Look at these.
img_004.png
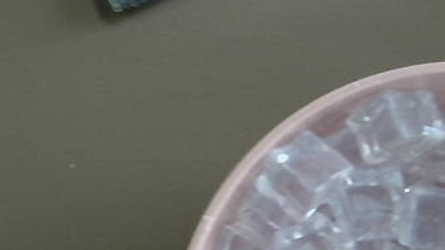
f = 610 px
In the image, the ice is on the right.
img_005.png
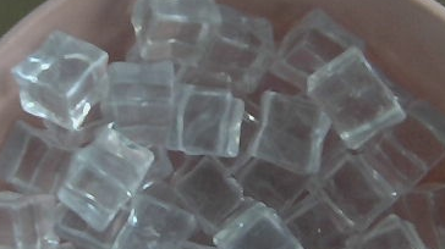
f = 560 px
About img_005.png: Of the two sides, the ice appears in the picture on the left.
